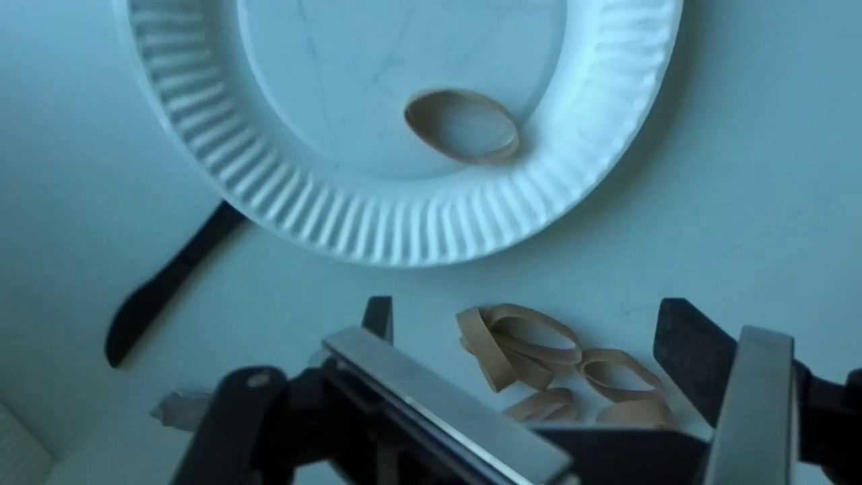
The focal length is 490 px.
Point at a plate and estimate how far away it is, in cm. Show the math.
Pixel: (283, 78)
Opposite edges: (170, 133), (635, 133)
Span in the image = 635 - 170 = 465 px
Physical span: about 20.1 cm
Depth = focal length * physical span / span in the image = 490 * 20.1 / 465 = 21.2 cm
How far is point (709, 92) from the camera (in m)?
0.22
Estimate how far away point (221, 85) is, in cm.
22.0
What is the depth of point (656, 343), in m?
0.16
